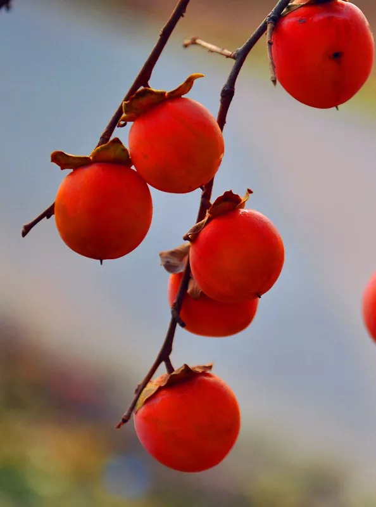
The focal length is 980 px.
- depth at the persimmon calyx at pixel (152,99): 42.1 centimetres
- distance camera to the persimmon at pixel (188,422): 45.1 centimetres
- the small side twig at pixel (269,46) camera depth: 40.6 centimetres
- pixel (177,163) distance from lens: 40.6 centimetres
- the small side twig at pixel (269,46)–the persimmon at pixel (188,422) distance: 17.2 centimetres
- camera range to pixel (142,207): 42.6 centimetres
